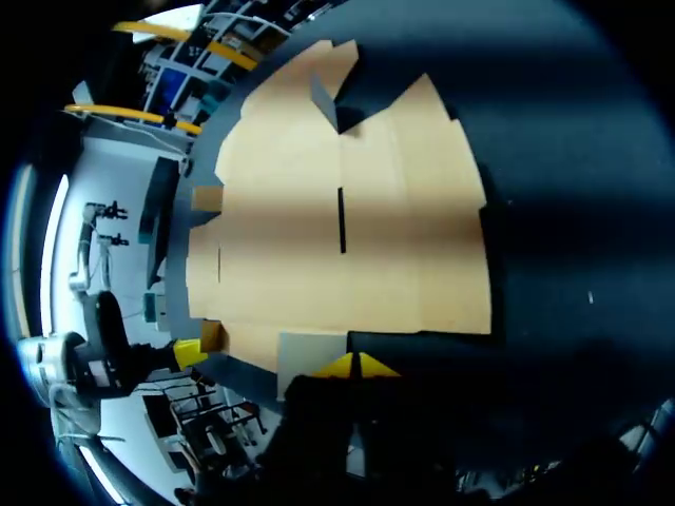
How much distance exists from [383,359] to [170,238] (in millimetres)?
722

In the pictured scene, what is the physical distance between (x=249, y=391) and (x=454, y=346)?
0.708 ft

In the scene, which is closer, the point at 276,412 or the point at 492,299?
the point at 492,299

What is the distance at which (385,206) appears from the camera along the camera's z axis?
4.64 inches

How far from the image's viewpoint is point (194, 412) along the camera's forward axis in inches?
56.67

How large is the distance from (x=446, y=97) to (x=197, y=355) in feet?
1.015

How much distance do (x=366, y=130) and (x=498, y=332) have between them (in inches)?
5.70

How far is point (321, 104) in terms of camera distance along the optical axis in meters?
0.116

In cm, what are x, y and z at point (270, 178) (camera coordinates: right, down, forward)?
(-7.9, -8.8, 18.8)

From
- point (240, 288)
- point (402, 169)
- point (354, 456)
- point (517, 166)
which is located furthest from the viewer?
point (354, 456)

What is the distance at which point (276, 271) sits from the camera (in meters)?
0.170

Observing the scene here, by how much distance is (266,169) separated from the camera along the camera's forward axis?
0.637ft

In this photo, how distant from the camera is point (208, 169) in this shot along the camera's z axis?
0.330 meters

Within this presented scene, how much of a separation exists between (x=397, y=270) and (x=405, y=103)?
10.3 cm

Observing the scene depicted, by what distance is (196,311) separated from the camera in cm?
25.4

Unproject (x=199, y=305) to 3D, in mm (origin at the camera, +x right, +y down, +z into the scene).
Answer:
(-215, 48, 254)

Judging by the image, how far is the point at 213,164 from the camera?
313mm

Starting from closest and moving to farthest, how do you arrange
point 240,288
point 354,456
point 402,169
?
point 402,169
point 240,288
point 354,456

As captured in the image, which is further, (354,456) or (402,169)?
(354,456)

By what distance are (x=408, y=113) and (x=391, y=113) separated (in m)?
0.017

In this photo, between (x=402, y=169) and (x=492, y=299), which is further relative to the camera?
(x=402, y=169)

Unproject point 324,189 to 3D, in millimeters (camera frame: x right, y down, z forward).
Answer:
(-20, -57, 146)

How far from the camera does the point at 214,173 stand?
11.74 inches
